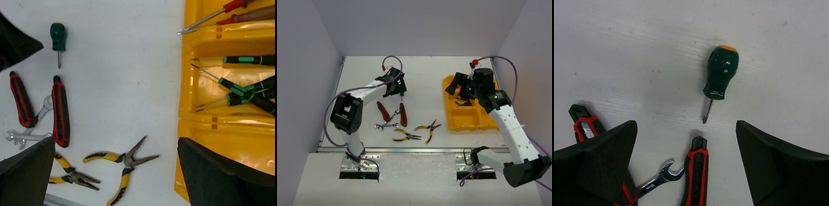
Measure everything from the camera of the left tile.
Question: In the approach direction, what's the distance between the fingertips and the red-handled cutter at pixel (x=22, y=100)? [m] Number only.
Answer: 0.279

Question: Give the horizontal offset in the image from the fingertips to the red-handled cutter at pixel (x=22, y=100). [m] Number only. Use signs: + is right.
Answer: -0.226

